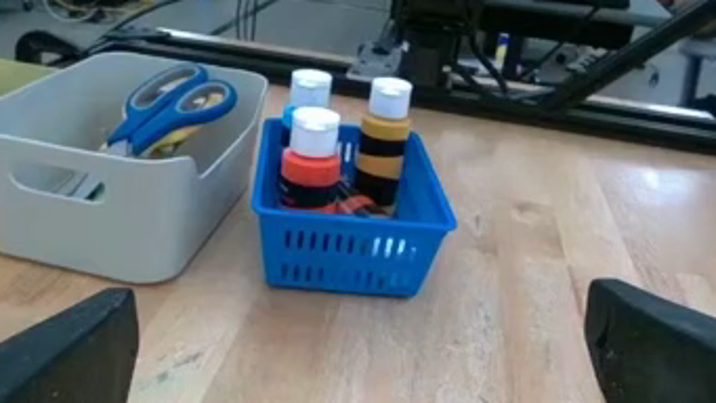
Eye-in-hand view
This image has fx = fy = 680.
### Which is at less depth: the surface at x=462, y=49 or the surface at x=259, y=326?
The surface at x=259, y=326.

### Which is at less depth: the surface at x=639, y=131 or the surface at x=643, y=286?
The surface at x=643, y=286.

### Which is at less depth: the surface at x=523, y=147 or the surface at x=519, y=376?
The surface at x=519, y=376.

### What's the z-distance of the surface at x=416, y=168 from the camera? No need to be exact.
~46 centimeters.

### In the actual world, the surface at x=519, y=376 is how far from the surface at x=639, y=131? No need to be exact.
~47 centimeters.

### How far do you reckon the surface at x=416, y=168 is from the surface at x=259, y=326? No need to be exact.
~16 centimeters.

### Distance of the surface at x=643, y=286 relative to the surface at x=462, y=49? No need to be exact.
~43 centimeters.

